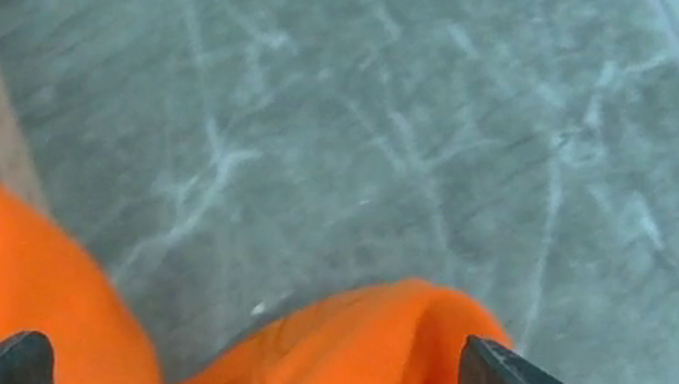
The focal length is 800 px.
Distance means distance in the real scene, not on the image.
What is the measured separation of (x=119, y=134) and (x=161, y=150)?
0.073 ft

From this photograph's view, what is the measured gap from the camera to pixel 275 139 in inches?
15.86

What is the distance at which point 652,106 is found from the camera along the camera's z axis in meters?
0.44

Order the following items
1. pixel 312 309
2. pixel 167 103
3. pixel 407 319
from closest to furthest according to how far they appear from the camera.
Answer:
pixel 407 319 → pixel 312 309 → pixel 167 103

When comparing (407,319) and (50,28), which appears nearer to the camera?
(407,319)

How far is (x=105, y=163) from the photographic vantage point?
38.4 cm

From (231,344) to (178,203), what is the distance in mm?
73

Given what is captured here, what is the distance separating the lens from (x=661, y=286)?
16.35 inches

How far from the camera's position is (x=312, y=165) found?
0.40 metres

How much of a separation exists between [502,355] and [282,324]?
23.8 cm

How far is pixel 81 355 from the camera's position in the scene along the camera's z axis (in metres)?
0.26

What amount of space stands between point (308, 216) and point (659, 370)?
0.630 feet

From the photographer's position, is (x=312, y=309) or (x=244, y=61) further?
(x=244, y=61)

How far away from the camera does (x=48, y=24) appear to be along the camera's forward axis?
40.0cm

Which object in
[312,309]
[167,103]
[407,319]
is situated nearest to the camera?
[407,319]

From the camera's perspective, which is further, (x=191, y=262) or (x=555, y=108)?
(x=555, y=108)

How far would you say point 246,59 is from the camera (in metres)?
0.41

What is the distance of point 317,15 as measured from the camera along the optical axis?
1.401 ft

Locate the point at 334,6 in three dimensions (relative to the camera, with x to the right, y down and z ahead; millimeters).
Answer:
(-4, -97, 430)

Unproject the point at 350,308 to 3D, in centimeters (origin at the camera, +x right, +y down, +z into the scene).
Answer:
(0.3, 4.2, 28.3)

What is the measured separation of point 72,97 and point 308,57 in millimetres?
122

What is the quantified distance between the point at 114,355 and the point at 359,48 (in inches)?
8.68

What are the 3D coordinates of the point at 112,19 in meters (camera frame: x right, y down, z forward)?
(-0.117, -0.088, 0.407)
